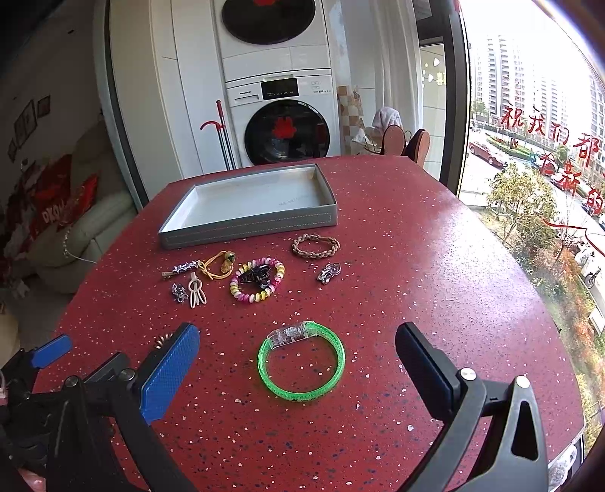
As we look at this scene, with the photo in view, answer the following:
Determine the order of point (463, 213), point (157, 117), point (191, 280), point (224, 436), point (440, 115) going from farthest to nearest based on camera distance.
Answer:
1. point (440, 115)
2. point (157, 117)
3. point (463, 213)
4. point (191, 280)
5. point (224, 436)

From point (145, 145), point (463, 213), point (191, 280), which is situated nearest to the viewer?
point (191, 280)

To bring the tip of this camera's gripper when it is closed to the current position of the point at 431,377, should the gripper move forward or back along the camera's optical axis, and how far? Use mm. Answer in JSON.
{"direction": "back", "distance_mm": 62}

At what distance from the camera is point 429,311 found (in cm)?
21.2

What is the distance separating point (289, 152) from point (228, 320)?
1.250m

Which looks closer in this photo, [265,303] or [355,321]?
[355,321]

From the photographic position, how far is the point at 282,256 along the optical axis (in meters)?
0.308

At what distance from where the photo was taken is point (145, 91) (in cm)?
71.6

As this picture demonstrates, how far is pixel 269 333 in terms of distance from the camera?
22.0 centimetres

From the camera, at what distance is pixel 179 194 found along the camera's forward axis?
0.560 m

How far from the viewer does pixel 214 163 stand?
1312mm

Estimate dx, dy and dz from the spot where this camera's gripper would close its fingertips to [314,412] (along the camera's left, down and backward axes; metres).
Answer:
(-0.014, 0.086, -0.026)

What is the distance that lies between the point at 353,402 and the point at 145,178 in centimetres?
134.0

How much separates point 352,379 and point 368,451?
6.6 centimetres

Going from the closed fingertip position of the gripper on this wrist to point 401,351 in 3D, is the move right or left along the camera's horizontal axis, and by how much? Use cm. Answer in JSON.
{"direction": "right", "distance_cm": 4.8}

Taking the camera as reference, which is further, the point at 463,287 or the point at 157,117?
the point at 157,117

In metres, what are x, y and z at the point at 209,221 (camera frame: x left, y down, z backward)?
(0.160, -0.068, -0.404)

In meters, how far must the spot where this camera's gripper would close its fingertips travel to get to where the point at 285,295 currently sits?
0.128

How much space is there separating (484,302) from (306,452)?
0.243 m

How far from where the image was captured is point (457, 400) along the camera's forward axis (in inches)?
2.06

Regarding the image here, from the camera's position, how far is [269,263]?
293mm

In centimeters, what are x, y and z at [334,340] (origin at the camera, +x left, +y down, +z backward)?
(-3.3, 7.1, -19.1)

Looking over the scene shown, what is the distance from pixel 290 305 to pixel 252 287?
54 millimetres

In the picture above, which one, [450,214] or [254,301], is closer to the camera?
[254,301]

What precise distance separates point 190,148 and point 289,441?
4.638 feet

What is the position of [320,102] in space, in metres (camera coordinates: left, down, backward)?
(-0.137, -0.872, -1.086)

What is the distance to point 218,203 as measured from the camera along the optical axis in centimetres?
45.8
